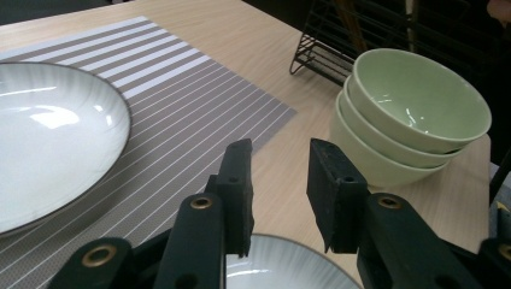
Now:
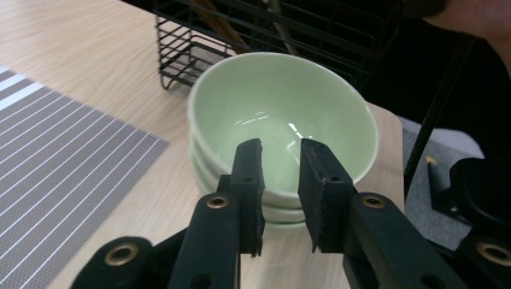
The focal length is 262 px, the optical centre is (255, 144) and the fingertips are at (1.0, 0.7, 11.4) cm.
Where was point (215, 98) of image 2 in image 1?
[353, 80]
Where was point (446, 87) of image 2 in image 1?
out of view
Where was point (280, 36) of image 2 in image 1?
[407, 38]
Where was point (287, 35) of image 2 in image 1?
[414, 38]
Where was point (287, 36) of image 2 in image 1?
[414, 38]
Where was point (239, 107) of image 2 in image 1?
[369, 90]
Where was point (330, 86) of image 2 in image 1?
[447, 82]
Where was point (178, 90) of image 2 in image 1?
[301, 76]
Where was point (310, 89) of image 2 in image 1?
[429, 82]
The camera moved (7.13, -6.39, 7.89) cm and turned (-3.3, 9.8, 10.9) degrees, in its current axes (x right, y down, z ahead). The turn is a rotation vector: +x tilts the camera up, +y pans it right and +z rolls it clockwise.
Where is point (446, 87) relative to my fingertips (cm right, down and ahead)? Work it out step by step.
Match in image 1: out of view, so can't triangulate
Estimated depth: about 24.3 cm
Right of the camera: about 17.9 cm
Down from the camera: about -5.4 cm
From the fingertips = (right, down, depth) - fingertips = (17.9, -5.4, 24.3) - (1.0, 0.7, 11.4) = (16.9, -6.1, 12.9) cm
If I closed now, would that point be between the fingertips? no
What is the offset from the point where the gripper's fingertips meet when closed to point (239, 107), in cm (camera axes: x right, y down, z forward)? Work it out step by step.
Match in image 1: (369, 90)
Lens distortion: small
With the camera's turn undone = (369, 90) rotated by (3.3, -9.8, -10.9) degrees = (308, 62)
Shift in x = 308 - 239 = 69 px
Pixels from centre = 308 - 255 = 53 px
Depth = (focal length * move right - pixels from centre * move ahead) / shift = (262 * 7.13 - 53 * 7.89) / 69 = (1868.06 - 418.17) / 69 = 1449.89 / 69 = 21.0 cm
Right of the camera = (x - centre x) * depth / focal length = (239 - 255) * 21.0 / 262 = -1.3 cm
Down from the camera = (y - centre y) * depth / focal length = (107 - 144) * 21.0 / 262 = -3.0 cm
From the fingertips = (right, down, depth) - fingertips = (-1.3, -3.0, 21.0) - (1.0, 0.7, 11.4) = (-2.3, -3.7, 9.6) cm
If I closed now, would that point be between the fingertips? no
